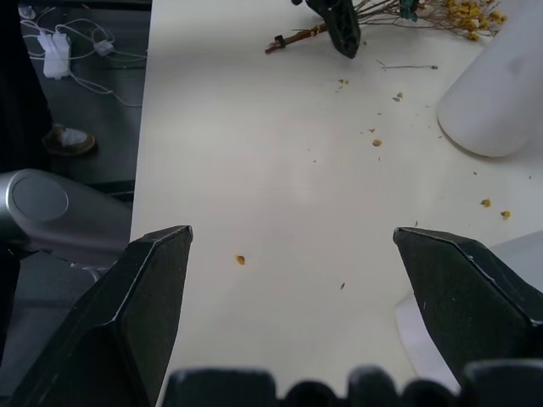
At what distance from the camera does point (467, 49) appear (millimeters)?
391 mm.
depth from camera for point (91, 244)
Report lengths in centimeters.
42.5 cm.
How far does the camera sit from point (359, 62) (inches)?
14.0 in.
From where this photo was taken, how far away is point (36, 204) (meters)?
0.365 m.
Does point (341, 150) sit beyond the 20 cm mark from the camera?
Yes.
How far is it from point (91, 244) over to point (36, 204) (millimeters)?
85 mm.
